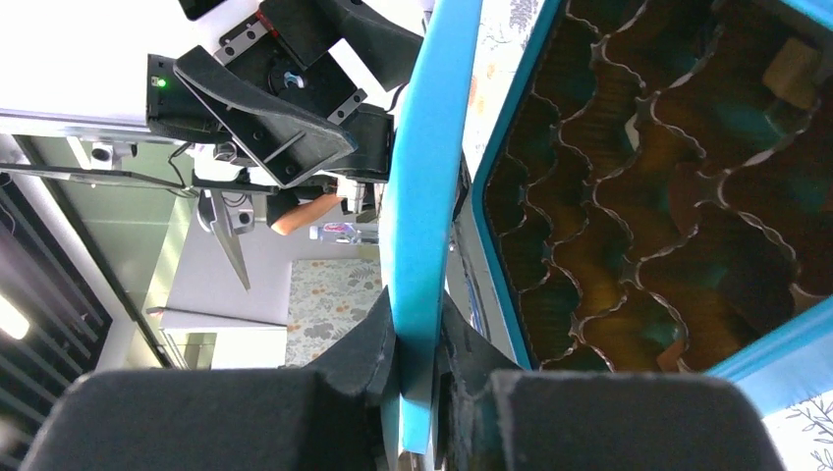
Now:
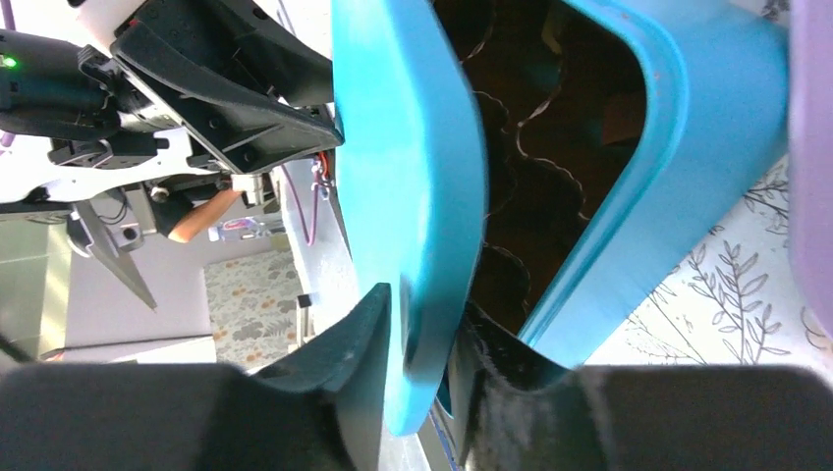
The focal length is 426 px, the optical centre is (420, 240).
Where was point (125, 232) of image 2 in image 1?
[241, 215]
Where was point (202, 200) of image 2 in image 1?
[307, 199]
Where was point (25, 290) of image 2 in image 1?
[146, 251]
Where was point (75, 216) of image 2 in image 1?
[207, 194]
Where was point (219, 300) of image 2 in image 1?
[300, 295]
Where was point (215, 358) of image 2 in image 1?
[285, 349]
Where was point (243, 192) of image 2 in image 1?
[344, 199]
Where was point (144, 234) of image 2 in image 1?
[256, 220]
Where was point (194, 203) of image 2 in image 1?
[300, 201]
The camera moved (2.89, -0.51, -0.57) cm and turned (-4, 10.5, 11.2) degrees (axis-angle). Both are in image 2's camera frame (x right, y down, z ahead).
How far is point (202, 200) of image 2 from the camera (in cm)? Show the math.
Match in image 1: (307, 199)
Lens distortion: small
Corrected for the turn = (307, 199) rotated by (4, -10.5, -11.2) degrees = (208, 197)
Disparity in x = 208 − 202 = 6 px, too small to triangulate
Depth ≈ 151.9 cm
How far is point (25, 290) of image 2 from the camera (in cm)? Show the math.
Match in image 1: (146, 251)
Lens distortion: small
Corrected for the turn = (146, 251) rotated by (4, -10.5, -11.2) degrees = (27, 290)
Disparity in x = 27 − 25 = 2 px, too small to triangulate
Depth ≈ 292.2 cm
